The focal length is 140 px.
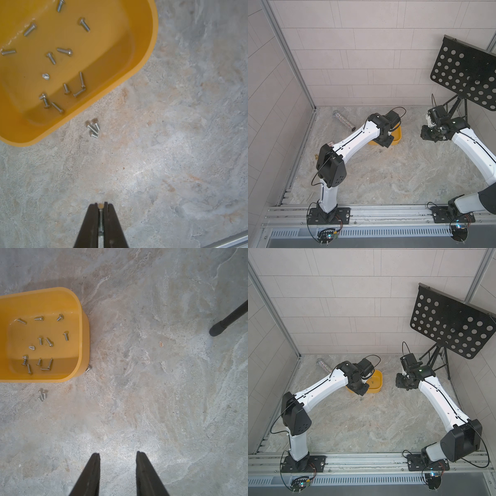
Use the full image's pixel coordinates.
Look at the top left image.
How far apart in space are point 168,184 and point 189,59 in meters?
0.193

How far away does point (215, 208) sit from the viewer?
27.1 centimetres

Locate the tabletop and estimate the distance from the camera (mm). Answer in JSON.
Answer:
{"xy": [188, 139], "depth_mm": 243}

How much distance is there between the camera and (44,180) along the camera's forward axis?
24.4 cm

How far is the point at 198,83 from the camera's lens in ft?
0.744

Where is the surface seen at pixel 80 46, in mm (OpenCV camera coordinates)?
(-66, -107, 202)

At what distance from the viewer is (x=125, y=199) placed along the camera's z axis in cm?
25.9

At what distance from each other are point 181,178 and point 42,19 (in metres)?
0.324

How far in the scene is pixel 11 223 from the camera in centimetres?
25.8

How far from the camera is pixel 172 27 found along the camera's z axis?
20.9 centimetres

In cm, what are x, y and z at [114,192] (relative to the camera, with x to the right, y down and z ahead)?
(-2.0, 12.1, 25.5)

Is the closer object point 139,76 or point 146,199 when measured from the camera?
point 139,76

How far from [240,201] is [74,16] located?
391 mm

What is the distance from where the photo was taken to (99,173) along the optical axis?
247mm

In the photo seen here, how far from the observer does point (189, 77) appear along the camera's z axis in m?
0.224

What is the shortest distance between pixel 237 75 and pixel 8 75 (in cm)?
34.9

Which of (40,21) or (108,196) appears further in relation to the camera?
(108,196)
